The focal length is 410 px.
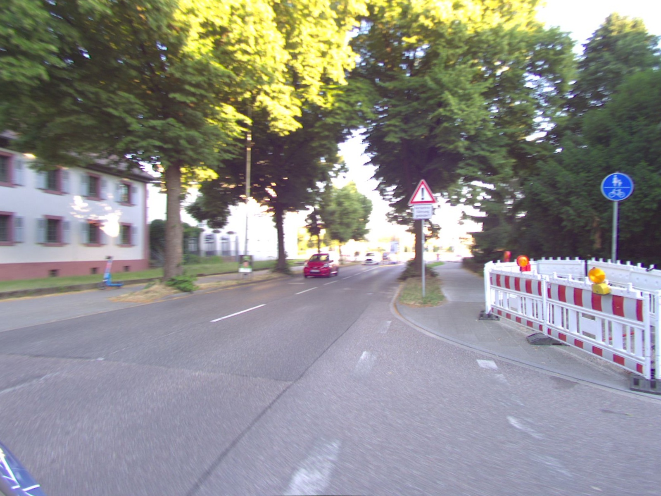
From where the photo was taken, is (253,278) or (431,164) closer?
(431,164)

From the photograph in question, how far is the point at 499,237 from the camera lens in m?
43.5

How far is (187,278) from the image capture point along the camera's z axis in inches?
576

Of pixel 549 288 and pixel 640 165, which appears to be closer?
pixel 549 288

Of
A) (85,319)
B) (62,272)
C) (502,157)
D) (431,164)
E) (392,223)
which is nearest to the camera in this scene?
(85,319)

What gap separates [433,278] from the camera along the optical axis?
2089 centimetres

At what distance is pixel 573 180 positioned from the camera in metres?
11.7

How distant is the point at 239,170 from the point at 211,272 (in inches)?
292

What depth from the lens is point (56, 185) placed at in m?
24.4

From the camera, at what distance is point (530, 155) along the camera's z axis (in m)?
21.5

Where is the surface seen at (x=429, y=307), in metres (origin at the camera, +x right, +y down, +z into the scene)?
(2.71, 1.57, 11.29)

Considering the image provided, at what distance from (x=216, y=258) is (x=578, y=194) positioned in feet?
121

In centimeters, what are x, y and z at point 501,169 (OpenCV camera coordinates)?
(758, -338, 1843)

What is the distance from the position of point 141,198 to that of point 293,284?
60.7 feet

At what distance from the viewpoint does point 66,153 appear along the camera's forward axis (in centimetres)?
1729

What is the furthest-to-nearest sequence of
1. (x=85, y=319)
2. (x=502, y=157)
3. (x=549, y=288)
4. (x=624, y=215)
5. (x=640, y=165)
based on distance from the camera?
(x=502, y=157) → (x=640, y=165) → (x=624, y=215) → (x=85, y=319) → (x=549, y=288)

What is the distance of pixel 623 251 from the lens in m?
12.5

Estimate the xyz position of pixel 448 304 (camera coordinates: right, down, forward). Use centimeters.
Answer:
(338, 158, 1193)

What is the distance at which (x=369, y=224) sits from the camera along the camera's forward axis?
184 feet

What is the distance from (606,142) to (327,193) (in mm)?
25461

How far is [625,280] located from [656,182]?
356 cm

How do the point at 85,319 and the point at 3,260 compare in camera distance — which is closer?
the point at 85,319

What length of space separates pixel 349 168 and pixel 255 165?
12.9 metres
